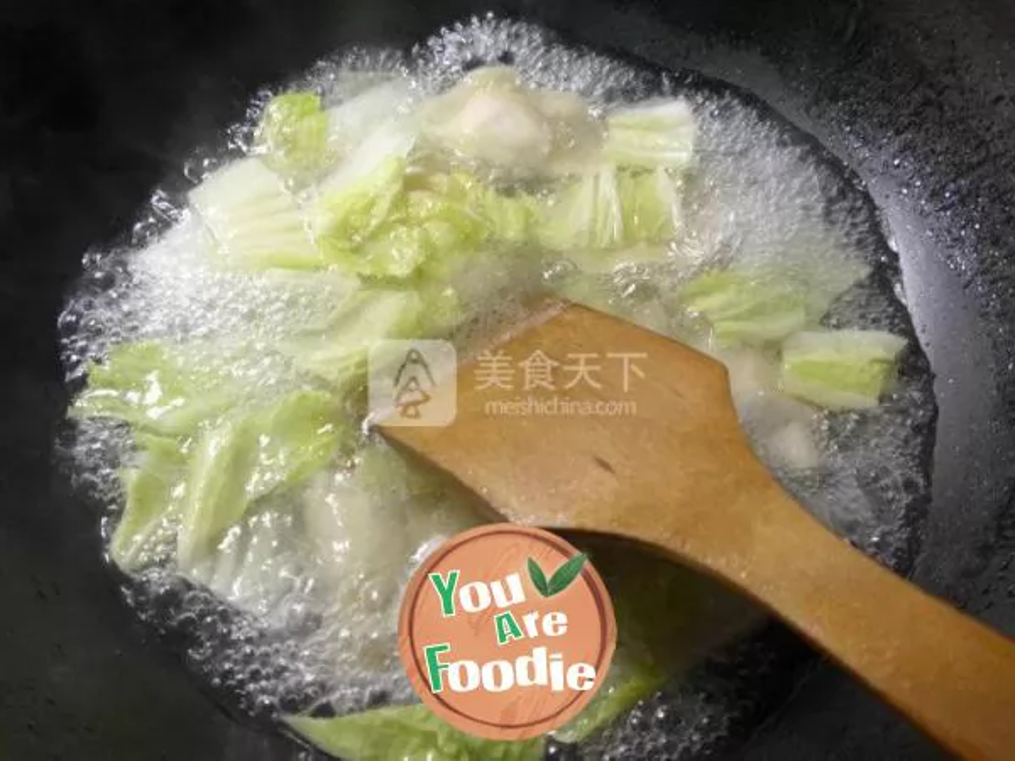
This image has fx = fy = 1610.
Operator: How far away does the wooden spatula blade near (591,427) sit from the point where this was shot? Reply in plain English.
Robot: About 454 mm.
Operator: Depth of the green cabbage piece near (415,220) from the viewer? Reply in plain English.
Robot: 505 mm from the camera.
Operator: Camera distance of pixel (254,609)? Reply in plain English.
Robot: It's about 476 mm away.
